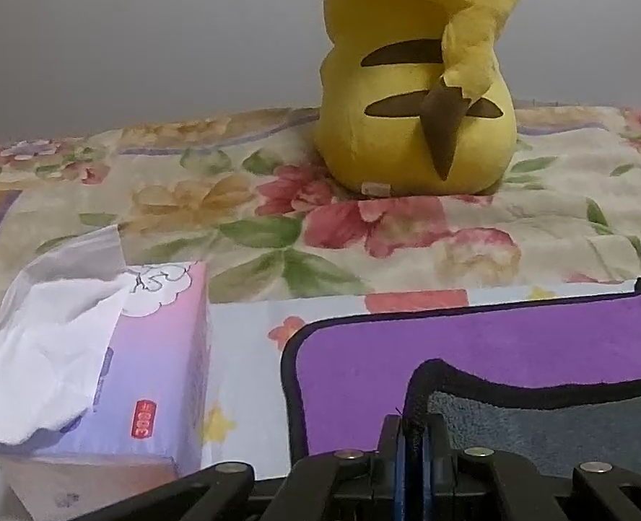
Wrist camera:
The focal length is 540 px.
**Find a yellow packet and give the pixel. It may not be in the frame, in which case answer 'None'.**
None

**Where in the image can you see any towel? It may not be in the frame, in which case answer 'None'.**
(485, 338)

**Based on this photo, what's the distance between point (79, 286) and point (33, 99)? Tell me briefly.**
The distance is about 149.5 centimeters.

**I'm trying to tell which is farther from the camera, point (333, 231) or point (302, 99). Tell me briefly.**
Point (302, 99), by depth.

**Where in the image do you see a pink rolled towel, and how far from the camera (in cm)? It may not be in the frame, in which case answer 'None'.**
None

